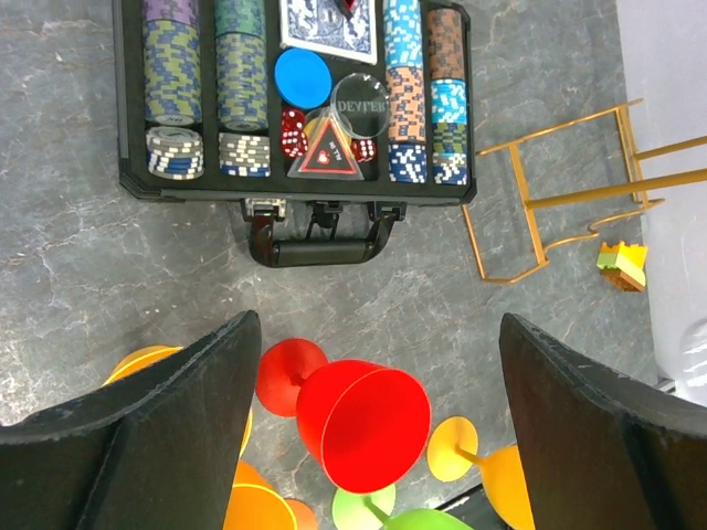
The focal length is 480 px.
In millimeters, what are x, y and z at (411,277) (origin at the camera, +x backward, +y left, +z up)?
(-526, -65, -14)

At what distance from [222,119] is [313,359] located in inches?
9.18

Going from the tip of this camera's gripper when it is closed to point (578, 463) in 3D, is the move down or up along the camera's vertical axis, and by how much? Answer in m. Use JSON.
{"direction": "down", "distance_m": 0.018}

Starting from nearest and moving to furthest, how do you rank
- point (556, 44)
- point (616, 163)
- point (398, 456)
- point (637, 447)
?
point (637, 447)
point (398, 456)
point (556, 44)
point (616, 163)

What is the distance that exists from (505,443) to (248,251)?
0.402 meters

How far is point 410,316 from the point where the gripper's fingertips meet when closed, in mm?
382

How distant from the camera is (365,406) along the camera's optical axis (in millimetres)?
356

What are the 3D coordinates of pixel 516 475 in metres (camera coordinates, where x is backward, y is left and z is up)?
(-0.426, -0.150, -0.193)

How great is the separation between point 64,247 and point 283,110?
20.2 cm

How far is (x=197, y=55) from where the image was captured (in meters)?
0.365

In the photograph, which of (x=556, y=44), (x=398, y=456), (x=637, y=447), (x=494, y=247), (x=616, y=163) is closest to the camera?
(x=637, y=447)

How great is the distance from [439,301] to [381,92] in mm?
238

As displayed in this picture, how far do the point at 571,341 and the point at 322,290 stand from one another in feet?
1.269

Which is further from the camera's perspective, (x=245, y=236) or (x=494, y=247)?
(x=494, y=247)

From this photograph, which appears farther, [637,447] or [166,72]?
[166,72]

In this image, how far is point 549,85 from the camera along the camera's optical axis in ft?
2.062

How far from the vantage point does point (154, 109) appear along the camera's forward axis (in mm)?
354

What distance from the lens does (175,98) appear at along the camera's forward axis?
35.6 cm

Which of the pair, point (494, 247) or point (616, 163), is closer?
point (494, 247)

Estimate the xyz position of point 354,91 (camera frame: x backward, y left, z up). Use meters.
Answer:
(-0.427, -0.001, 0.155)

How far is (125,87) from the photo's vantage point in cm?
35.0

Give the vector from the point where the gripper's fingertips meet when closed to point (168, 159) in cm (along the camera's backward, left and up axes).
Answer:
(-20.9, 14.3, 9.6)

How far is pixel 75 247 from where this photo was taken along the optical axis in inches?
15.16

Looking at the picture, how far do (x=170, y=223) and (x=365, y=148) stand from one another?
18.1 cm

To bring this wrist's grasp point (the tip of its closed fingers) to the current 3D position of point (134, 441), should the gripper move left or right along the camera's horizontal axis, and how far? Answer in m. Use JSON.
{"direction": "left", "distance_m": 0.043}

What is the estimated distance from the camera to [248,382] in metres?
0.135

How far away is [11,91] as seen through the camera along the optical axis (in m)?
0.367
